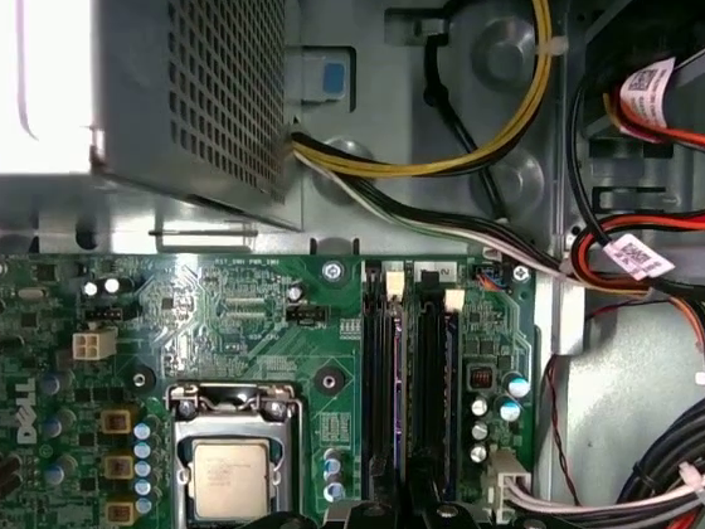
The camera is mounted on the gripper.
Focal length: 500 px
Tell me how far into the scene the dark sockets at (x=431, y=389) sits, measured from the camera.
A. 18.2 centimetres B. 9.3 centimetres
A
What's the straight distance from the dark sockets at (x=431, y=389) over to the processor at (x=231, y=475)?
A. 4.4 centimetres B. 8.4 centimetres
B
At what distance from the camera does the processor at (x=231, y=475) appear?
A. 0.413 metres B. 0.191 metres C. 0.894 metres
B
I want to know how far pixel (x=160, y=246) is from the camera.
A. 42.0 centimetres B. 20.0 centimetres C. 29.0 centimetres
B
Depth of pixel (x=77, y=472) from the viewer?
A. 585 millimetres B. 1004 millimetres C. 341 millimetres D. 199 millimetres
D
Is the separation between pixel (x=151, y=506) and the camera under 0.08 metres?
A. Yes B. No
B
